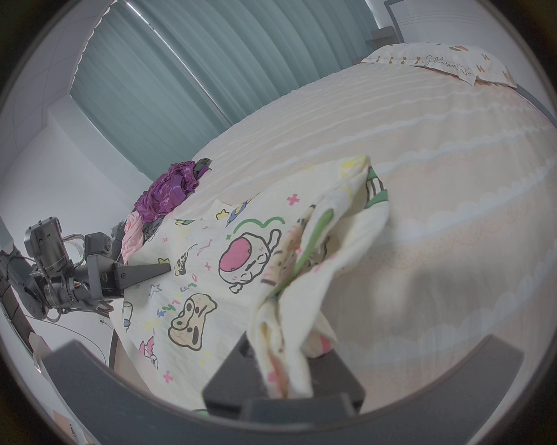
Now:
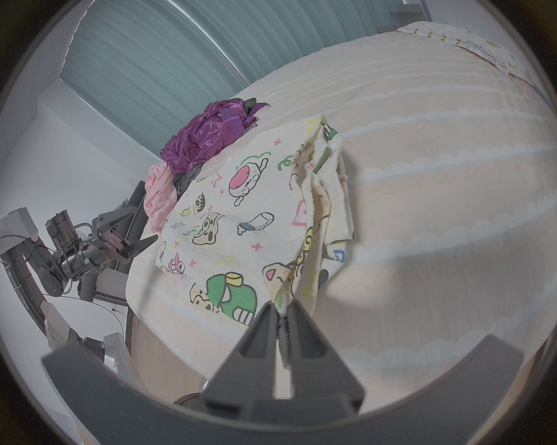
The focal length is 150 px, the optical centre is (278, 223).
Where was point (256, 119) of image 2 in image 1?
[196, 185]
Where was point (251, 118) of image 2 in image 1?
[193, 184]
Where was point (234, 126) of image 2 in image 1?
[177, 193]
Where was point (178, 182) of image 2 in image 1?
[146, 229]
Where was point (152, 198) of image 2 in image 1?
[126, 241]
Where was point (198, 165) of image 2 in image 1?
[161, 217]
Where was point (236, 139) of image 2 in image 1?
[182, 202]
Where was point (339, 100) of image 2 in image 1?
[228, 183]
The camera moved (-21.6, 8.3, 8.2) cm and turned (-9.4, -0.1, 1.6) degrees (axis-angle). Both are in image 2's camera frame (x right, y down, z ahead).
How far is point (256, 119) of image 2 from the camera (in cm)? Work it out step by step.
Match in image 1: (196, 185)
Lens distortion: too large to triangulate
Estimated depth ≈ 35.4 cm
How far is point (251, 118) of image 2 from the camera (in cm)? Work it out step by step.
Match in image 1: (193, 184)
Lens distortion: too large to triangulate
Estimated depth ≈ 34.2 cm
